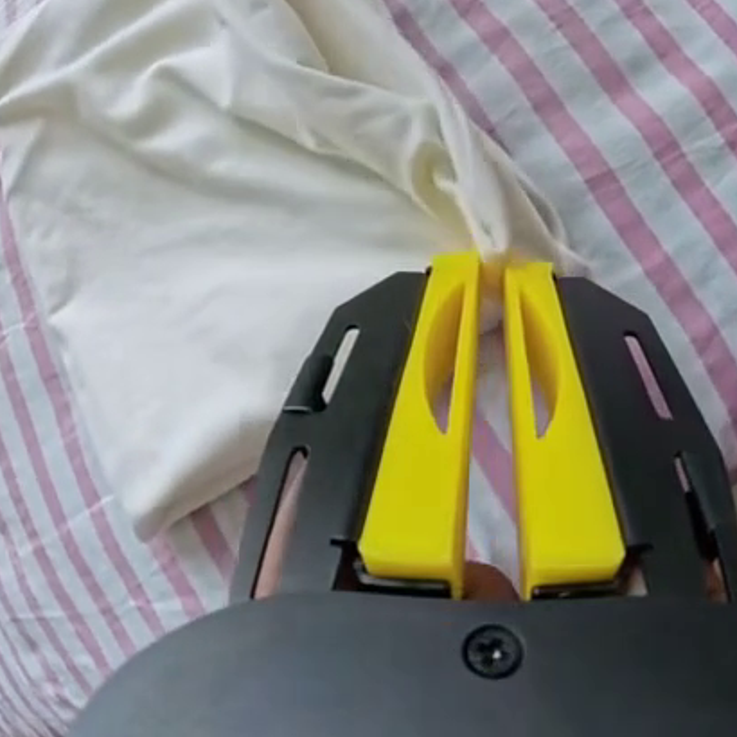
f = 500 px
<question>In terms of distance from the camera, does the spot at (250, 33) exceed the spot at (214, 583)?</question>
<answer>No.</answer>
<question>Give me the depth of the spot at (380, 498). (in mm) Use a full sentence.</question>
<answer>From the viewpoint of this photo, the spot at (380, 498) is 75 millimetres away.</answer>
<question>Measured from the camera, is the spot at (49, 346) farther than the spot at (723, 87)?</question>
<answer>Yes.</answer>
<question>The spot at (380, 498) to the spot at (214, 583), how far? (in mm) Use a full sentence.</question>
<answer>The direct distance between the spot at (380, 498) and the spot at (214, 583) works out to 169 millimetres.</answer>
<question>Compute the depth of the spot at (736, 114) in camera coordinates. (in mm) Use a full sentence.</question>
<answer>From where the picture was taken, the spot at (736, 114) is about 147 millimetres away.</answer>
